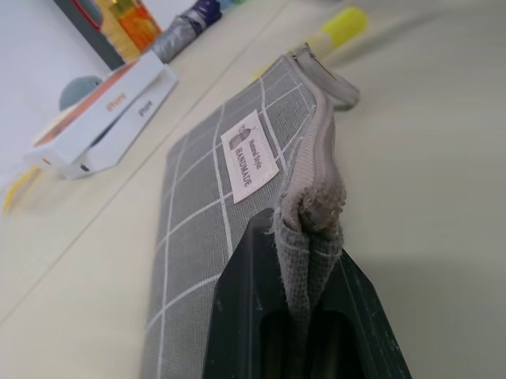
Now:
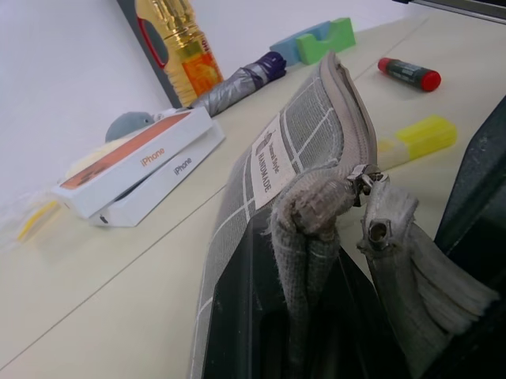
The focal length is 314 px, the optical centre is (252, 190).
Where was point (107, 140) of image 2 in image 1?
[62, 108]
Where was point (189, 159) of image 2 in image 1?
[150, 102]
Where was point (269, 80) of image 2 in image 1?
[207, 24]
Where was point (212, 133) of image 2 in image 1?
[165, 75]
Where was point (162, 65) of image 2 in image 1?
[97, 26]
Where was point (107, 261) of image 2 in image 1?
[100, 193]
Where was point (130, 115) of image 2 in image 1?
[79, 80]
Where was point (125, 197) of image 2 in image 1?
[99, 141]
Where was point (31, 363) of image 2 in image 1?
[64, 265]
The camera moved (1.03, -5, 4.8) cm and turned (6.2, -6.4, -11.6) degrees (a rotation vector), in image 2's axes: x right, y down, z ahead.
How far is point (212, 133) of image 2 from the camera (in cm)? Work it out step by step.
Same point in image 1: (165, 75)
Lens distortion: small
Corrected for the turn = (165, 75) rotated by (-6.2, 6.4, 11.6) degrees = (224, 103)
Disparity in y = 103 − 133 = -30 px
Pixels from centre = 103 − 190 = -87 px
Depth = (focal length × move down − pixels from centre × move ahead) / disparity = (314 × (-5) − (-87) × 4.8) / (-30) = (-1570 − (-417.6)) / (-30) = -1152.4 / (-30) = 38.4 cm
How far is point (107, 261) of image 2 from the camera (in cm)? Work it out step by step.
Same point in image 1: (100, 193)
Lens distortion: small
Corrected for the turn = (100, 193) rotated by (-6.2, 6.4, 11.6) degrees = (140, 200)
Disparity in y = 200 − 261 = -61 px
Pixels from centre = 200 − 190 = 10 px
Depth = (focal length × move down − pixels from centre × move ahead) / disparity = (314 × (-5) − 10 × 4.8) / (-61) = (-1570 − 48) / (-61) = -1618 / (-61) = 26.5 cm
